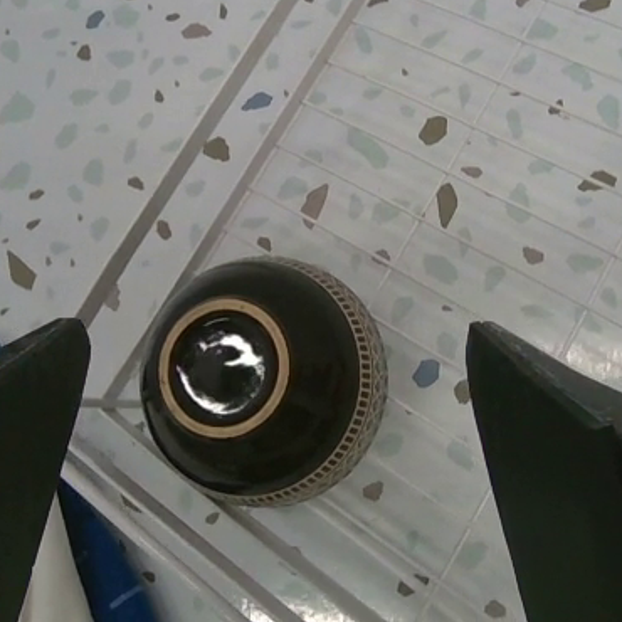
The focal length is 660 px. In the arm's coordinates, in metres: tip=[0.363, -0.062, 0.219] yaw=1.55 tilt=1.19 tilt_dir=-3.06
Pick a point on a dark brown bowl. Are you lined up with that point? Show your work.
Dark brown bowl: at (264, 367)
Where the gripper would land if lowered vertically: (369, 392)
Offset right in the picture ≈ -0.033 m
Offset up in the picture ≈ 0.006 m
Picture right, in the arm's axes = (cos(yaw), sin(yaw)) = (cos(1.55), sin(1.55)) = (0.021, 1.000)
Picture up, in the arm's axes = (-sin(yaw), cos(yaw)) = (-1.000, 0.021)
Move = offset right × picture right + offset up × picture up = -0.033 × (0.021, 1.000) + 0.006 × (-1.000, 0.021) = (-0.007, -0.033) m
Goal = tip + move = (0.363, -0.062) + (-0.007, -0.033) = (0.356, -0.095) m
Length of the move = √((-0.007)² + (-0.033)²) = 0.034 m
Lined up (within 0.02 m)? 0.034 ≥ 0.02, so no
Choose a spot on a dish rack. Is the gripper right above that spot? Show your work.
Dish rack: at (560, 126)
Where the gripper would land if lowered vertically: (369, 392)
Offset right in the picture ≈ 0.099 m
Offset up in the picture ≈ 0.143 m
Picture right, in the arm's axes = (cos(yaw), sin(yaw)) = (cos(1.55), sin(1.55)) = (0.021, 1.000)
Picture up, in the arm's axes = (-sin(yaw), cos(yaw)) = (-1.000, 0.021)
Move = offset right × picture right + offset up × picture up = 0.099 × (0.021, 1.000) + 0.143 × (-1.000, 0.021) = (-0.141, 0.102) m
Goal = tip + move = (0.363, -0.062) + (-0.141, 0.102) = (0.222, 0.040) m
Length of the move = √((-0.141)² + 0.102²) = 0.174 m
Lined up (within 0.02 m)? 0.174 ≥ 0.02, so no
